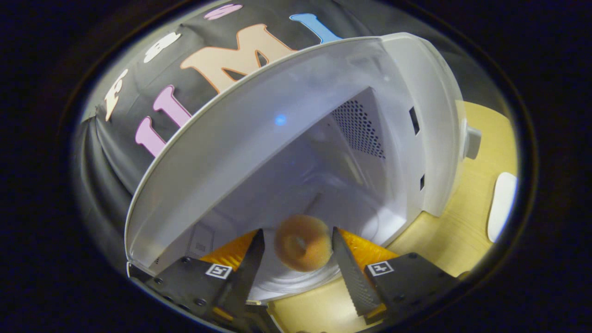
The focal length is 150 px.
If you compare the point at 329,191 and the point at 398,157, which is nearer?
the point at 398,157

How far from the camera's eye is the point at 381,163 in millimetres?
116

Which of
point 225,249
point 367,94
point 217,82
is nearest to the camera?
point 367,94

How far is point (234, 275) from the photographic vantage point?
0.056 meters

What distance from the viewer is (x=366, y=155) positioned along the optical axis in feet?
0.420

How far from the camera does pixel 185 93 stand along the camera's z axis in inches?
12.75

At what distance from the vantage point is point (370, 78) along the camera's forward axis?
5.5 centimetres

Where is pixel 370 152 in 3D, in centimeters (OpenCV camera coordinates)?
(6.6, -1.8, 11.9)

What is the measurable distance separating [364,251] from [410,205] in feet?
0.298

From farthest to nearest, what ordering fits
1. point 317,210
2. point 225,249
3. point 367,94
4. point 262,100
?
point 317,210
point 225,249
point 367,94
point 262,100

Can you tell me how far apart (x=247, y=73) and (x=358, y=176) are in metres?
0.473

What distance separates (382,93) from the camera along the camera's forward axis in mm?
62

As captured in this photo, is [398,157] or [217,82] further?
[217,82]

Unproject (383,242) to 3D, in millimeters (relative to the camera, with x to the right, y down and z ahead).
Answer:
(106, 101, 138)

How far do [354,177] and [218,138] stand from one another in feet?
0.620

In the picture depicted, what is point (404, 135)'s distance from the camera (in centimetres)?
7.9

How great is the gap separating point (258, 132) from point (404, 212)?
0.580 ft

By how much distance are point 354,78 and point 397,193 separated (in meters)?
0.128

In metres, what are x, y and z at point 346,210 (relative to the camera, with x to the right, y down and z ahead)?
(0.077, 0.070, 0.212)

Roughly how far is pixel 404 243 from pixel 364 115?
20.0 centimetres

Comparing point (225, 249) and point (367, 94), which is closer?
point (367, 94)

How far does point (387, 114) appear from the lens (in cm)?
7.0

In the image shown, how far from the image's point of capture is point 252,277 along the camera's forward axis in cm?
7.7
